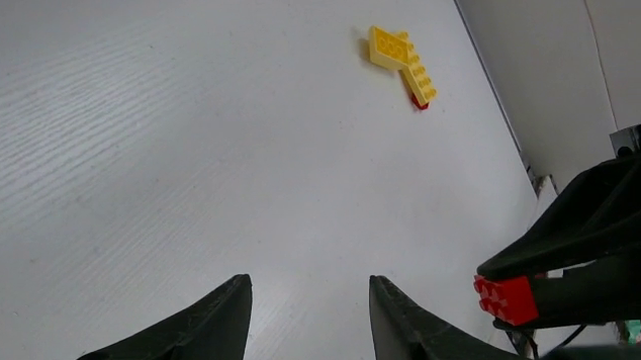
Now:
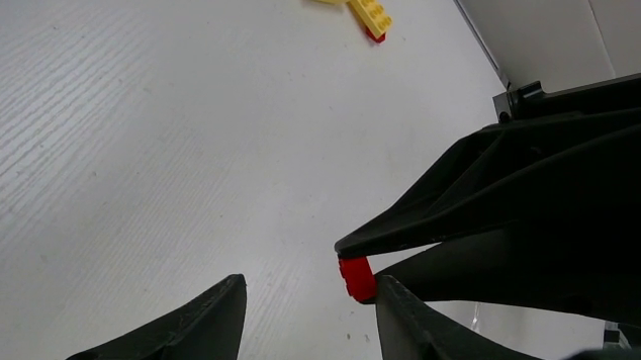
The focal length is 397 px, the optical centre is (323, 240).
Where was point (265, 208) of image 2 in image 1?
[299, 242]
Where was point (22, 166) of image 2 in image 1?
[97, 162]
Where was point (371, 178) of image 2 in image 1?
[397, 231]
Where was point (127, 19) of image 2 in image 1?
[213, 50]
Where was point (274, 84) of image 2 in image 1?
[326, 129]
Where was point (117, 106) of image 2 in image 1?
[189, 124]
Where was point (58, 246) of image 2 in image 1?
[110, 241]
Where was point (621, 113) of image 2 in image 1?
moved
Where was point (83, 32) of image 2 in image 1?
[174, 55]
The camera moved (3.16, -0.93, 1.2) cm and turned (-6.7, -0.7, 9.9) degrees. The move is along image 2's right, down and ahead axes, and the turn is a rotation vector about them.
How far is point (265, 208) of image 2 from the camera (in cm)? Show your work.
Match in image 1: (299, 242)
Lens distortion: small
Corrected for the turn = (299, 242) rotated by (6.7, 0.7, -9.9) degrees = (300, 199)
Shift in x = 300 - 265 = 35 px
Pixels from centre = 300 - 323 = -23 px
Depth = (focal length * move right - pixels from centre * move ahead) / shift = (397 * 3.16 - (-23) * 1.2) / 35 = (1254.52 - (-27.6)) / 35 = 1282.12 / 35 = 36.6 cm
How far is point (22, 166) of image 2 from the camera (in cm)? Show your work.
Match in image 1: (97, 162)
Lens distortion: small
Corrected for the turn = (97, 162) rotated by (6.7, 0.7, -9.9) degrees = (84, 154)
Shift in x = 84 - 22 = 62 px
Pixels from centre = 84 - 323 = -239 px
Depth = (focal length * move right - pixels from centre * move ahead) / shift = (397 * 3.16 - (-239) * 1.2) / 62 = (1254.52 - (-286.8)) / 62 = 1541.32 / 62 = 24.9 cm
